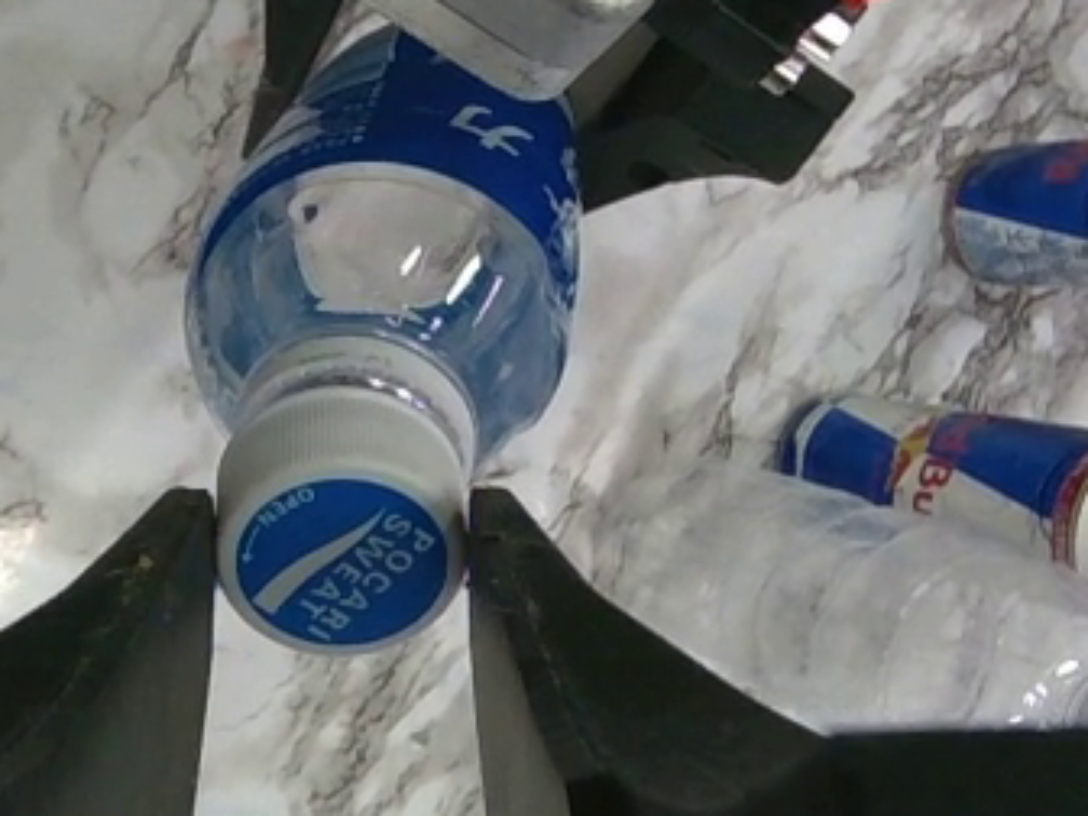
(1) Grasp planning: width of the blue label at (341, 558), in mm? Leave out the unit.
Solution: 24
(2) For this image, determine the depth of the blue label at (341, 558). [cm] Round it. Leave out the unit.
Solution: 15
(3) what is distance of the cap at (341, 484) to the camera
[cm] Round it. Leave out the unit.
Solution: 14
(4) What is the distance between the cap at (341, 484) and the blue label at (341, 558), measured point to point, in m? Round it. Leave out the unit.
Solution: 0.01
